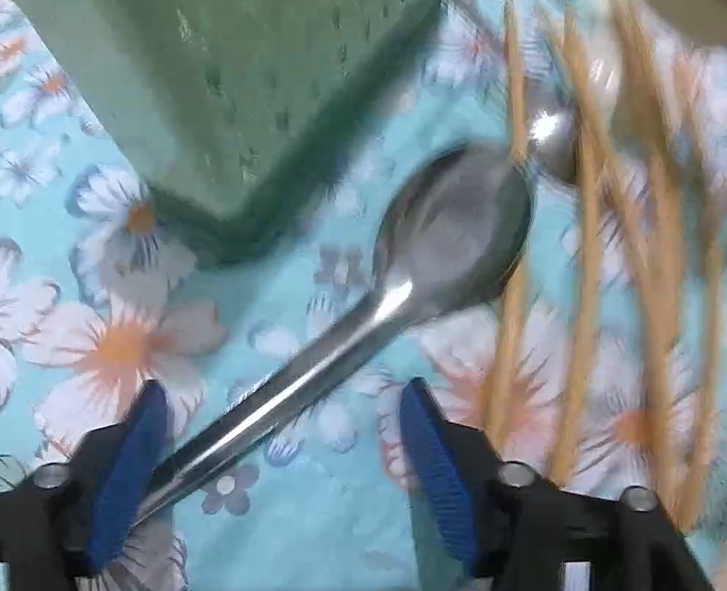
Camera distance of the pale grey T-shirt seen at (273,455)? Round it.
not visible
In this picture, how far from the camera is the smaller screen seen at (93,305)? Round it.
can't see any smaller screen
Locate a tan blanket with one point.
not visible
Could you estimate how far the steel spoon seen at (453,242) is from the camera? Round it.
15 centimetres
